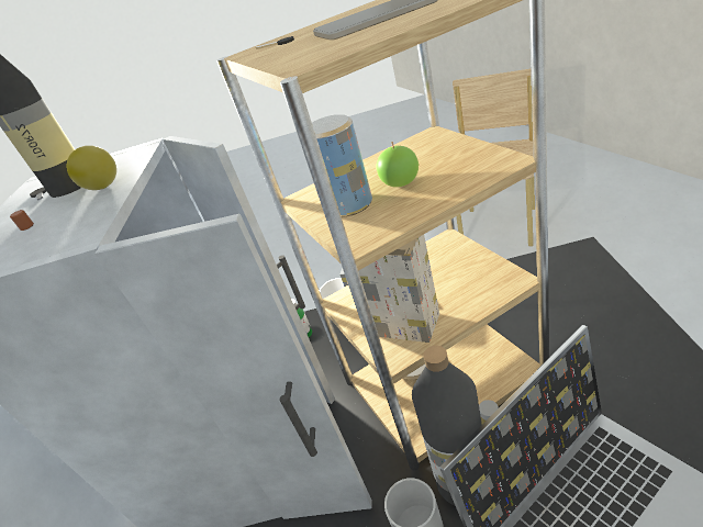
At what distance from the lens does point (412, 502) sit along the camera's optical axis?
752 mm

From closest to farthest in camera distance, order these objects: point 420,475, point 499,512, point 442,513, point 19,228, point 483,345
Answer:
point 19,228 < point 499,512 < point 442,513 < point 420,475 < point 483,345

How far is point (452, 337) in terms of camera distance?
715mm

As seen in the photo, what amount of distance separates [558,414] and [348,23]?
62.1cm

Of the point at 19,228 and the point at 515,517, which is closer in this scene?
the point at 19,228

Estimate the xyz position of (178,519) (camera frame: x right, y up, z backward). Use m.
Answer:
(-0.284, -0.421, -0.771)

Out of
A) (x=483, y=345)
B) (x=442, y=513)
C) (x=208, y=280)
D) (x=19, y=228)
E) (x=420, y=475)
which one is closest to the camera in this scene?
(x=208, y=280)

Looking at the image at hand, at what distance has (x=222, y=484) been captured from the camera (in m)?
0.730

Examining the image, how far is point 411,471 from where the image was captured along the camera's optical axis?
80.9 centimetres

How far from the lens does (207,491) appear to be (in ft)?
2.413

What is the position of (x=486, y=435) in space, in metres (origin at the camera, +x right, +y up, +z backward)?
(0.178, -0.228, -0.623)

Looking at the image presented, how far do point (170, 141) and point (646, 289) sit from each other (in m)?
2.236

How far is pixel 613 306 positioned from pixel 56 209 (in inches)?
39.78

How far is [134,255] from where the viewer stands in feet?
1.545

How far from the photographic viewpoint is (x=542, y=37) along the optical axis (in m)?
0.540

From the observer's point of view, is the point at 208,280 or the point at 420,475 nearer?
the point at 208,280

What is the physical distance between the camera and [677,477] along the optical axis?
0.688 metres

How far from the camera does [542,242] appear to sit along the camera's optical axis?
70.8 cm

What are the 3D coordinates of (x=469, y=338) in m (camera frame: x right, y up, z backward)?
(0.248, -0.158, -0.989)

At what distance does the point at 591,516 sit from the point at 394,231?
0.505 m

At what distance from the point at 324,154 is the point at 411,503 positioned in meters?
0.562

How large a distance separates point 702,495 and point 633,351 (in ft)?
0.908

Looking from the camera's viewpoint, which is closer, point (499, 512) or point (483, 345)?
point (499, 512)
